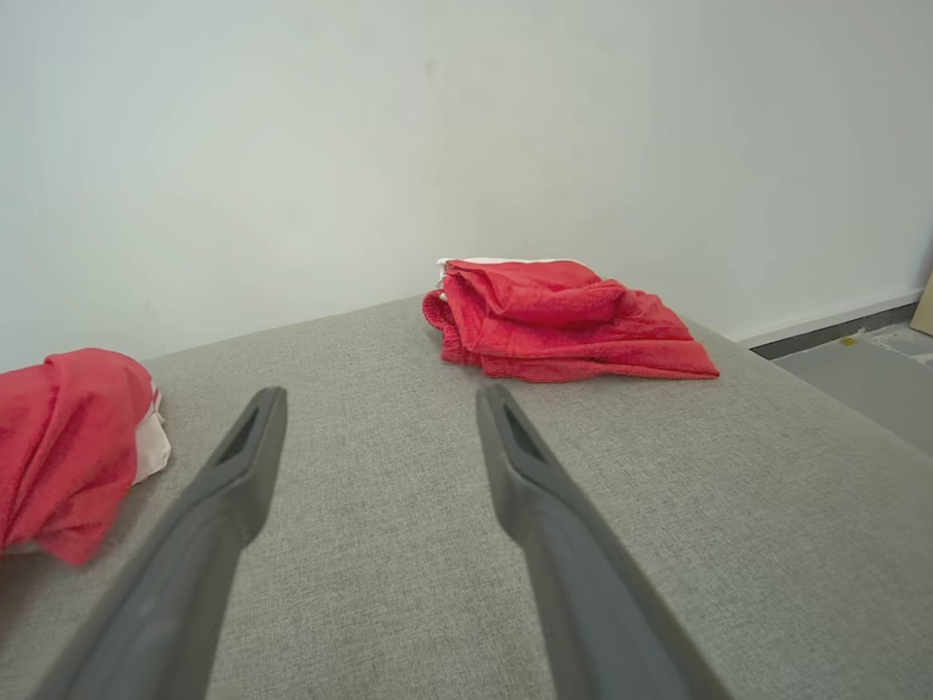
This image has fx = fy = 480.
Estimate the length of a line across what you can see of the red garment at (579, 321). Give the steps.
Actual size ≈ 17.3 cm
Endpoints: (427, 320), (681, 322)
Size in pixels = √((681 − 427)² + (322 − 320)²) = 254 px
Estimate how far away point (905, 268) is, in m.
0.789
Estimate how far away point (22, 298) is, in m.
0.547
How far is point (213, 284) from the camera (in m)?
0.583
